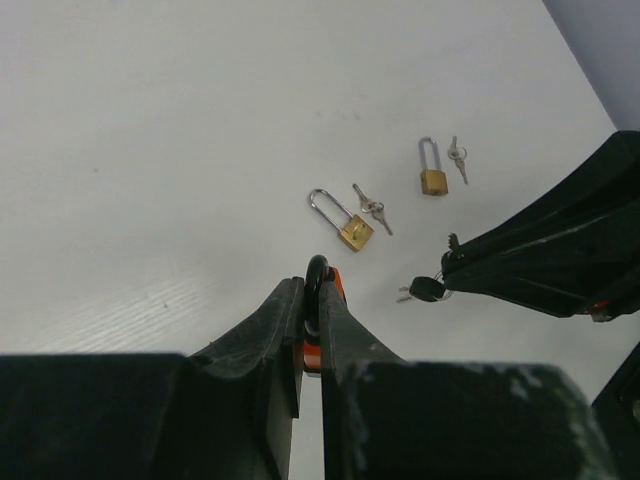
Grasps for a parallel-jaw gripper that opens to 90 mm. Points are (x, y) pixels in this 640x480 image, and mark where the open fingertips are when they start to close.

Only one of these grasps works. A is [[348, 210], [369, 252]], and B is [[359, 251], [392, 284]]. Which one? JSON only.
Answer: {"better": "A", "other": "finger_hits_object"}

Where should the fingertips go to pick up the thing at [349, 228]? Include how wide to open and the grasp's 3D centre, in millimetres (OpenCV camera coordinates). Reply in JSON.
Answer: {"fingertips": [[336, 217], [370, 250]], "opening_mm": 48, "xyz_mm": [29, -10, 396]}

